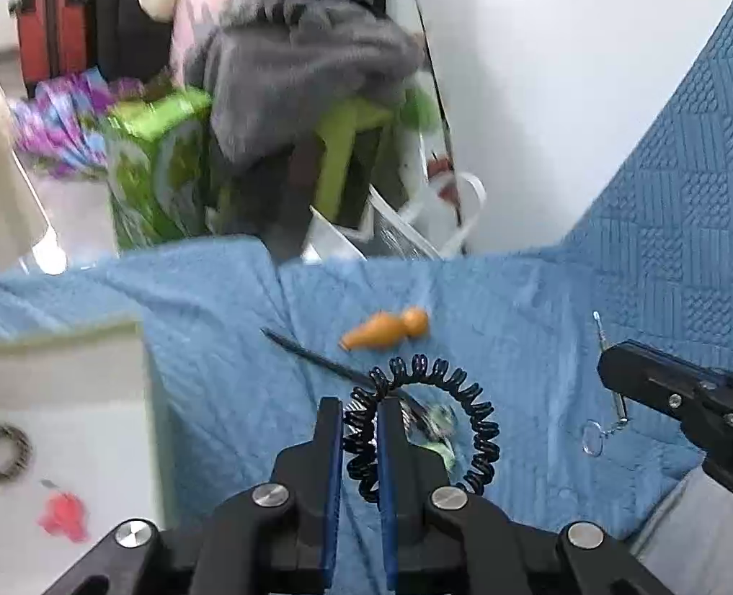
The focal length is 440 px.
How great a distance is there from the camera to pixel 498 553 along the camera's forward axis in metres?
0.063

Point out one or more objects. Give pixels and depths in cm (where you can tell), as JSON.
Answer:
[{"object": "black spiral coil bracelet", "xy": [421, 425]}, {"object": "small ring", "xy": [594, 439]}, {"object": "dark ring", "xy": [1, 450]}, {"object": "orange gourd-shaped charm", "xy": [383, 330], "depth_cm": 37.0}]

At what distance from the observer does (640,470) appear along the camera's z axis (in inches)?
13.92

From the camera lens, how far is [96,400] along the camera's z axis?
0.272 meters

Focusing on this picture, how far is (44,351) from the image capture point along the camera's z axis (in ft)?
0.691

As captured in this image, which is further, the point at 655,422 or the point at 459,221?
the point at 459,221

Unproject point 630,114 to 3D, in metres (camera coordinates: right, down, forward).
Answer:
(0.371, -0.256, 0.503)

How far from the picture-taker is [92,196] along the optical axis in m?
0.925

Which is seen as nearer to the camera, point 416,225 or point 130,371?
point 130,371

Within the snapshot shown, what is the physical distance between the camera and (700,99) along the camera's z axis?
13.46 inches

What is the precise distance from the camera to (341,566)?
26.3cm

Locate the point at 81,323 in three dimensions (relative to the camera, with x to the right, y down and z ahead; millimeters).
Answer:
(-241, 22, 320)

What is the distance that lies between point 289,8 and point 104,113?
810 mm

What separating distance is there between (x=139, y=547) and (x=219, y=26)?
0.801m

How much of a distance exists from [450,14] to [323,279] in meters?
0.670

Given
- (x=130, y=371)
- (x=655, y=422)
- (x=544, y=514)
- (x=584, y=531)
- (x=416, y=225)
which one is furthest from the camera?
(x=416, y=225)

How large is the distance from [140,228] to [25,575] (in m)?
0.655

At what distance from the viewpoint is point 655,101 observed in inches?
18.19
